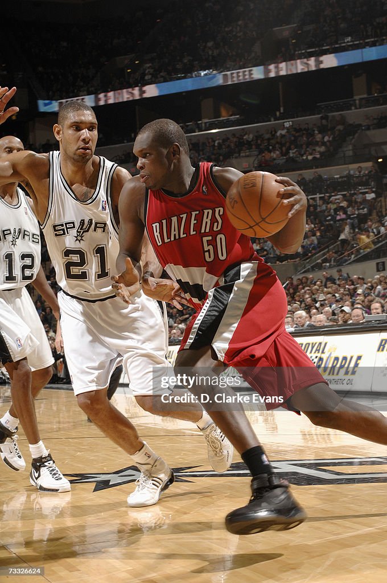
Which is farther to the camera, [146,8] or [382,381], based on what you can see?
[146,8]

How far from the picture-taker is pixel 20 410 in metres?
3.56

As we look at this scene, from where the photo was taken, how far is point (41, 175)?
329 centimetres

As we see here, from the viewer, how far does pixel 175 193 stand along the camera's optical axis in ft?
8.27

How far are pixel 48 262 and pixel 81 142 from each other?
14.7 m

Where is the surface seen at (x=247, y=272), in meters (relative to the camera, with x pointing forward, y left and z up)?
(2.44, -0.22, 0.08)

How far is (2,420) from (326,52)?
17.6 meters

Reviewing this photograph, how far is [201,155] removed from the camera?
60.5ft

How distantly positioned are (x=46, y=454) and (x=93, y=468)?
1.76 feet

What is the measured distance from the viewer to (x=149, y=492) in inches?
119

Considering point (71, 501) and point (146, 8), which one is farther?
point (146, 8)

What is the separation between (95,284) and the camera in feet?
10.7

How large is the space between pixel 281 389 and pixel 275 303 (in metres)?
0.38

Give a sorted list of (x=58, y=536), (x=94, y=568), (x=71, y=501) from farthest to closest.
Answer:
1. (x=71, y=501)
2. (x=58, y=536)
3. (x=94, y=568)

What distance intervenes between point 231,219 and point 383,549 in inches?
52.8

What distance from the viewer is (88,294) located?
3273 millimetres

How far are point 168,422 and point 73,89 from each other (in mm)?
16139

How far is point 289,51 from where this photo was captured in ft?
63.0

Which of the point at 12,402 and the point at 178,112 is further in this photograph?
the point at 178,112

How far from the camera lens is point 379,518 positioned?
2496 mm

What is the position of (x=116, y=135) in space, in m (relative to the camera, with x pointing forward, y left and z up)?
(19.70, 2.58, 5.26)

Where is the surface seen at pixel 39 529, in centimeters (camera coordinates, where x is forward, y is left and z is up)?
(259, 68, -106)

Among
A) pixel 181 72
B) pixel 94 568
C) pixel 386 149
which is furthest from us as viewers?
pixel 181 72
